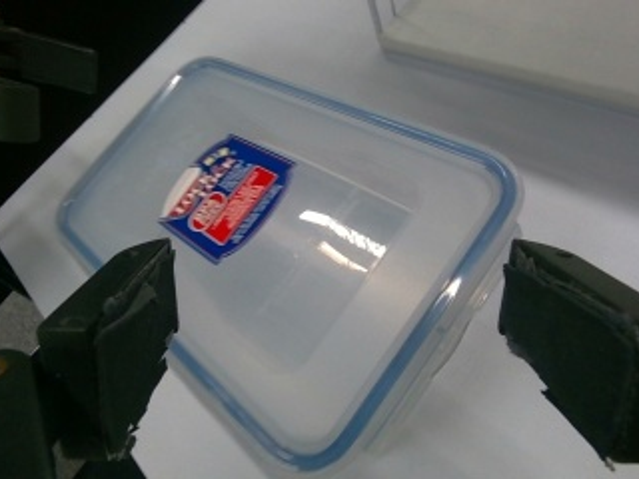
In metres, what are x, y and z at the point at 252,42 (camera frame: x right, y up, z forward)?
(-0.052, 0.154, 0.336)

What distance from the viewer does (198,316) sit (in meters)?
0.16

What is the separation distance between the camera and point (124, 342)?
0.225 feet

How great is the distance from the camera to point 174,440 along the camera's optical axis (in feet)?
0.70

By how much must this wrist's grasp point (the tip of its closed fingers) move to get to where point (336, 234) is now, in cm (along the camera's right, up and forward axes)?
(0.2, 0.8, 4.1)

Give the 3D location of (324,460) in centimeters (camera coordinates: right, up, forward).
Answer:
(0.1, -6.3, 12.4)

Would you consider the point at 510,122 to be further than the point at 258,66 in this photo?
No

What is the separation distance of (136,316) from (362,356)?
0.08m

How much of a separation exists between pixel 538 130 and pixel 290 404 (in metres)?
0.18

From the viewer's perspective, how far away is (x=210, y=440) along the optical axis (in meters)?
0.21

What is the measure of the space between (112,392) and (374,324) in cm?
8.6

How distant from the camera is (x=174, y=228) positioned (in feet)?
0.59

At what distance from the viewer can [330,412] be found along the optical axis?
130mm

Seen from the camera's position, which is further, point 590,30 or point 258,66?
point 258,66

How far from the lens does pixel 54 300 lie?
0.28 m

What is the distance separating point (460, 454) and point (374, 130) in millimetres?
131

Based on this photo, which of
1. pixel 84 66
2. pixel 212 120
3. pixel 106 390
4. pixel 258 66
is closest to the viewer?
pixel 106 390

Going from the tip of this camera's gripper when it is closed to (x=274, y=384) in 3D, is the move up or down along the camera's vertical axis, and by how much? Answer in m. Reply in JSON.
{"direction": "down", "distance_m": 0.040}

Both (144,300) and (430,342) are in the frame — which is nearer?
(144,300)

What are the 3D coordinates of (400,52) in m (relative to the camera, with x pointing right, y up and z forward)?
(0.051, 0.119, 0.278)

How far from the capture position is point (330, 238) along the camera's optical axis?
0.506ft

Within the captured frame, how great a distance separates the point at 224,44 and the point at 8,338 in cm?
130.8

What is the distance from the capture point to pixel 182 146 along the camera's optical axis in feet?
0.66

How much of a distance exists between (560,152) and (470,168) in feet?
0.31

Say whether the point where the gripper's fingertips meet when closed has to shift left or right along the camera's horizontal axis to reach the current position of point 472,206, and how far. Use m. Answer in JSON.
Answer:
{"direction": "right", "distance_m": 0.045}

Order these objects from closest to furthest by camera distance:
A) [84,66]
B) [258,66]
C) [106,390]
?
1. [106,390]
2. [84,66]
3. [258,66]

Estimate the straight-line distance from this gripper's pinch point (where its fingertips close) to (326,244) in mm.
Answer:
42
